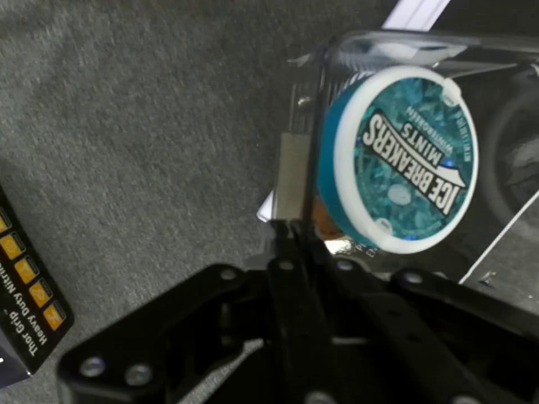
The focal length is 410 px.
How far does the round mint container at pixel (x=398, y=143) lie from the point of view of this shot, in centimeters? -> 16.0 centimeters
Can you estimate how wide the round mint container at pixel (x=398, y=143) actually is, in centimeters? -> 6.6 centimeters
